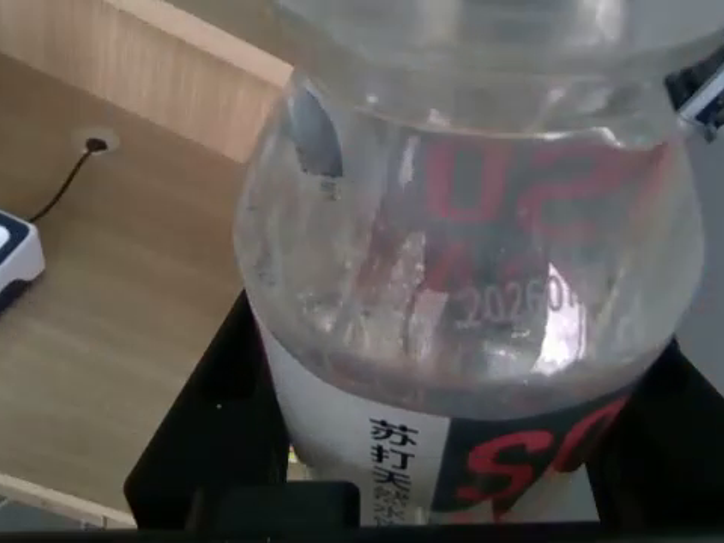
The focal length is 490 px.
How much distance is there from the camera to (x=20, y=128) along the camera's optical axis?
0.597 meters

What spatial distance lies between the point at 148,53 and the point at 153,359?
0.381 metres

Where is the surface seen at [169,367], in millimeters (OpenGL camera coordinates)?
(-195, -98, -504)

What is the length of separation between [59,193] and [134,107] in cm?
17.9

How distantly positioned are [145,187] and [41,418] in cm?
29.0

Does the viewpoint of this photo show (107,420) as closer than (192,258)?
Yes

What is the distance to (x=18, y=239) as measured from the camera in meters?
0.450

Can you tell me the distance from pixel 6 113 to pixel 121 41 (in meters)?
0.163

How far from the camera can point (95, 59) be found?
0.639m

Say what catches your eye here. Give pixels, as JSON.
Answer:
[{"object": "bottle", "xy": [469, 257]}]

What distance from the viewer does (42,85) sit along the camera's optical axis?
64.8 centimetres

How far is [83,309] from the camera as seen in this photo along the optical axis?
0.503m

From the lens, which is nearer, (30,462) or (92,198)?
(30,462)

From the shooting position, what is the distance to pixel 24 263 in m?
0.452

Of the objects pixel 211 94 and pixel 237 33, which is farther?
pixel 211 94

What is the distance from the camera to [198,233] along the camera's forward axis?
602mm

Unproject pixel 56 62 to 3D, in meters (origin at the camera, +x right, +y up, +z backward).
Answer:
(-0.403, 0.276, -0.654)

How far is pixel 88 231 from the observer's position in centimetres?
55.2
